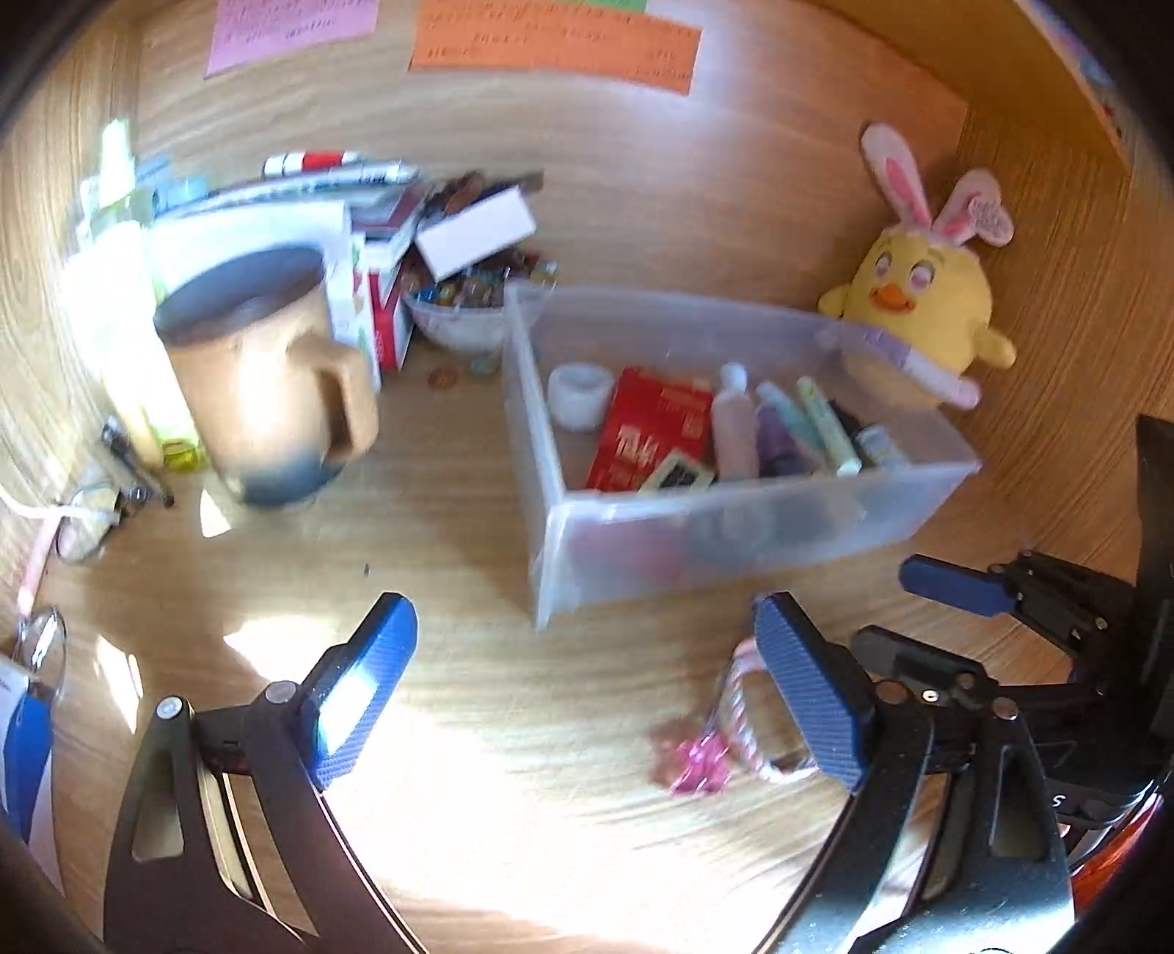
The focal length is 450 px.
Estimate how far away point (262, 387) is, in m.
0.15
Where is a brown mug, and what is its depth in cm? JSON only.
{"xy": [279, 398], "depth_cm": 15.7}
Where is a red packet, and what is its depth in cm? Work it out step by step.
Location: (654, 419)
Endpoints: (604, 425), (706, 456)
Apparent span = √((706 - 604)² + (456 - 425)²) = 107 px
Actual span ≈ 5.7 cm
Distance = focal length × actual span / apparent span = 450 × 5.7 / 107 = 24.0 cm
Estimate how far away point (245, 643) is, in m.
0.15
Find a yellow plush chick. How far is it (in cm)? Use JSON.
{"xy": [919, 286], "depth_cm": 27.6}
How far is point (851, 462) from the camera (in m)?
0.24
